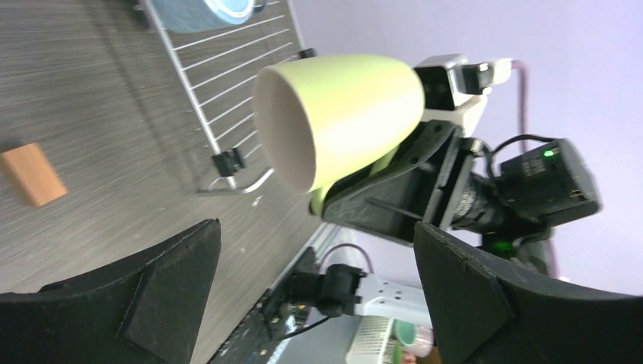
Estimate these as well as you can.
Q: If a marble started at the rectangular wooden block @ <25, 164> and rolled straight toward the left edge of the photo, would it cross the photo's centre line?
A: no
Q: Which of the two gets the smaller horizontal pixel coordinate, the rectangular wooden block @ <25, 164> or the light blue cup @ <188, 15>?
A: the rectangular wooden block
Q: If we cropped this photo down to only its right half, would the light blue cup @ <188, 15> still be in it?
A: no
